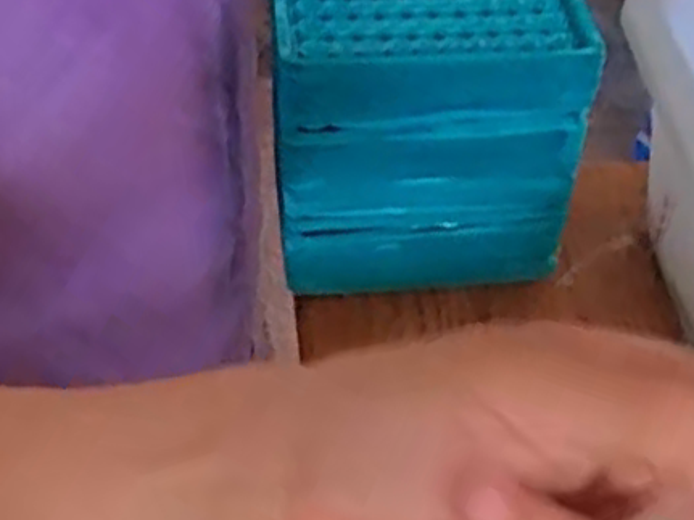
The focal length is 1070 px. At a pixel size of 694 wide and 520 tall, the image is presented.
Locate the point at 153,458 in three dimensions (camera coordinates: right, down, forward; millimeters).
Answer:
(-42, 43, 232)

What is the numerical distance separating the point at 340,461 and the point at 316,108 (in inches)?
10.33

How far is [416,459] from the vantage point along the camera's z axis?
0.617 ft

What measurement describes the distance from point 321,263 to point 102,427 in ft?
0.820

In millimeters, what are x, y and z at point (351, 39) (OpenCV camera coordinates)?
(2, -89, 431)

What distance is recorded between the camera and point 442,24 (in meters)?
0.437

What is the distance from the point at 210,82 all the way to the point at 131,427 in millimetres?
243

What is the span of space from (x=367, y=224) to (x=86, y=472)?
0.255 m

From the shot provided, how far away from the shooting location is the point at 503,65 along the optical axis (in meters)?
0.430

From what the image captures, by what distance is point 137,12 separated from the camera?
421mm

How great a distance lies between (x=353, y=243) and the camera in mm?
490

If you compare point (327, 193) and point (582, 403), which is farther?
point (327, 193)

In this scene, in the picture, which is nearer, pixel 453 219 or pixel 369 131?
pixel 369 131

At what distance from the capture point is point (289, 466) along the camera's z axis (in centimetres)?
20.8

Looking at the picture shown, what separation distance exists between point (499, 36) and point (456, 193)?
73 mm

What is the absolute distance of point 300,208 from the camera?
1.555 ft

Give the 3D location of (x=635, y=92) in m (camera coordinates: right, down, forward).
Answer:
(0.139, -0.081, 0.511)

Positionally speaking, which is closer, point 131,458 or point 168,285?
point 131,458

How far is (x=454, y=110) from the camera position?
0.432 m

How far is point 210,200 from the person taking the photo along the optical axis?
1.638 feet

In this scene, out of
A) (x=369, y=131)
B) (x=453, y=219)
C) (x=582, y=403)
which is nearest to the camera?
(x=582, y=403)

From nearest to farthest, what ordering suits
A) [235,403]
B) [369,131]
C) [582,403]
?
[582,403], [235,403], [369,131]

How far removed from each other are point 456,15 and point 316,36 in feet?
0.197
